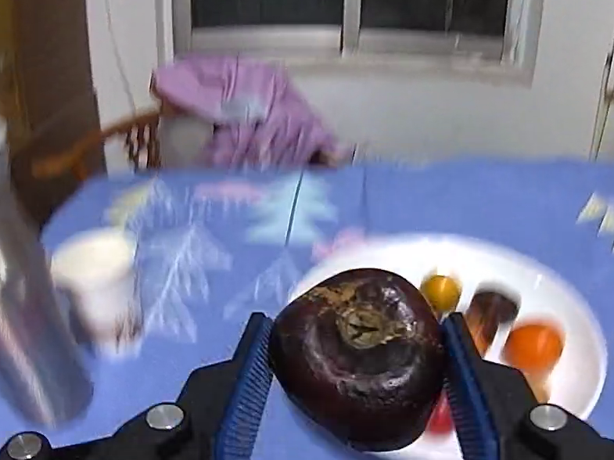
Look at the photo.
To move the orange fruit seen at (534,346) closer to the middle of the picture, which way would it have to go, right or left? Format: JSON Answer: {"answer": "left"}
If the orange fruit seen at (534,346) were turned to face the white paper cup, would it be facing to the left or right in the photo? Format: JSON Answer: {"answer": "left"}
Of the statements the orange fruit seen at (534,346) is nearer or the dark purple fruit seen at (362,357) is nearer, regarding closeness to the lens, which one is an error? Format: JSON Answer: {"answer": "the orange fruit is nearer"}
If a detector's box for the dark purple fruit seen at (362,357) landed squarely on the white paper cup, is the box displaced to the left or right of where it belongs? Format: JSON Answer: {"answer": "left"}
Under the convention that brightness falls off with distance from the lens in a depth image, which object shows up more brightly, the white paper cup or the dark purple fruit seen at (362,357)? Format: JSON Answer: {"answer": "the dark purple fruit"}
